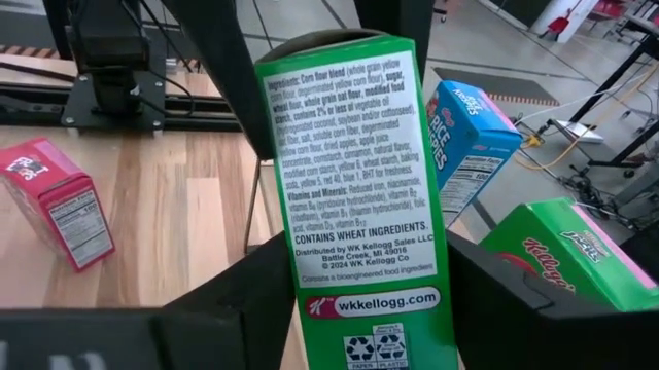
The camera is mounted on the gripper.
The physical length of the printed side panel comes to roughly 5.6 cm.
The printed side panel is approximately 3.6 cm in width.
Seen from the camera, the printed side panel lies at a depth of 8.4 cm.
